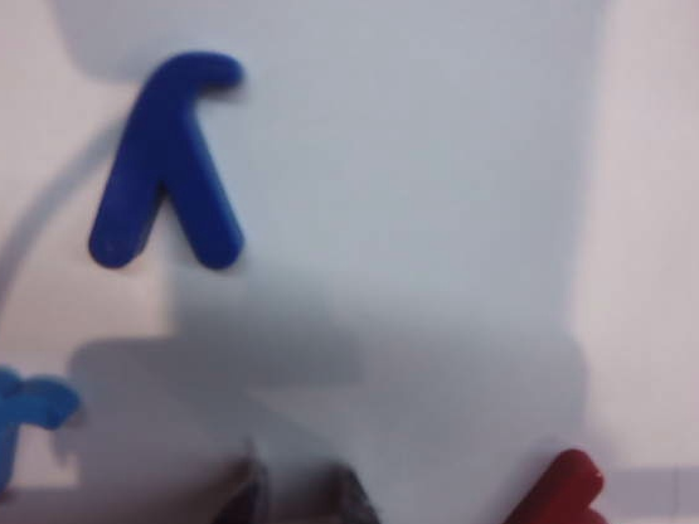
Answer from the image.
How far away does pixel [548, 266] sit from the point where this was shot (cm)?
9.5 cm.

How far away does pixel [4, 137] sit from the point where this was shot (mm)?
Approximately 87 mm.

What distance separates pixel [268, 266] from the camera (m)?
The depth is 0.093 m.

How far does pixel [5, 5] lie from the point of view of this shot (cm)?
It's about 8.3 cm away.

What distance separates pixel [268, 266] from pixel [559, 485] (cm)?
About 6.4 cm.

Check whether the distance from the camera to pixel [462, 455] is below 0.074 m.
no

